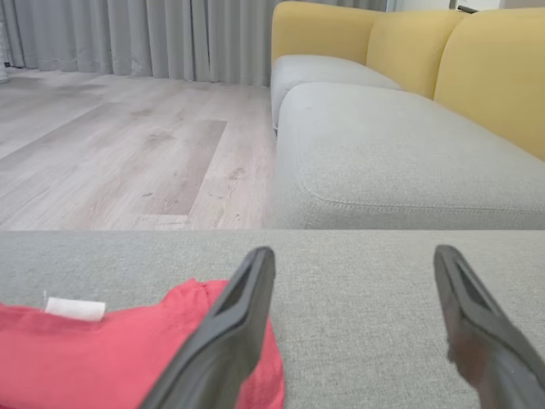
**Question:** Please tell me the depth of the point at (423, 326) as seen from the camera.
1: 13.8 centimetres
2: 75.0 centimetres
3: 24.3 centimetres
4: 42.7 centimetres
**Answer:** 3: 24.3 centimetres

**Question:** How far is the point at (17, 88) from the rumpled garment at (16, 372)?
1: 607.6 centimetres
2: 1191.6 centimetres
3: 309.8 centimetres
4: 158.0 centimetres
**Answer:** 3: 309.8 centimetres

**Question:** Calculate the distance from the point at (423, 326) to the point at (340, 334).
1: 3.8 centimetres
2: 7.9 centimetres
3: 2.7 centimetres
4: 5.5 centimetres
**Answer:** 4: 5.5 centimetres

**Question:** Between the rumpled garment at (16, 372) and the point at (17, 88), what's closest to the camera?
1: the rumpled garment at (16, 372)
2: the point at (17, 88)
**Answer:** 1: the rumpled garment at (16, 372)

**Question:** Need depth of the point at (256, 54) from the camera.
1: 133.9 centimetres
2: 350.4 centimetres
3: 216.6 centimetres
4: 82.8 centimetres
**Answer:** 2: 350.4 centimetres

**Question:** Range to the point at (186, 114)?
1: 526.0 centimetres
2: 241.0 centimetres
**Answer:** 2: 241.0 centimetres

